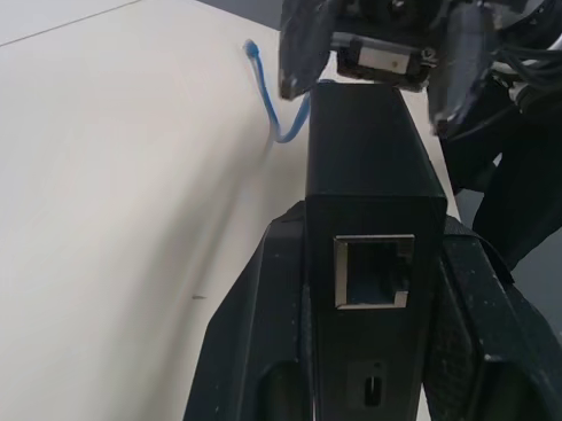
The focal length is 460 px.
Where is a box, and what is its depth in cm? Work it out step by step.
Pixel: (369, 249)
Opposite edges: (307, 261), (437, 261)
Size in the image = 437 - 307 = 130 px
Actual size: about 2.0 cm
Distance = focal length * actual size / size in the image = 460 * 2.0 / 130 = 7.1 cm
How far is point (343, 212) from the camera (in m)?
0.069
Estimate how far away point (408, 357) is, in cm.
7.6
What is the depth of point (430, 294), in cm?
7.2
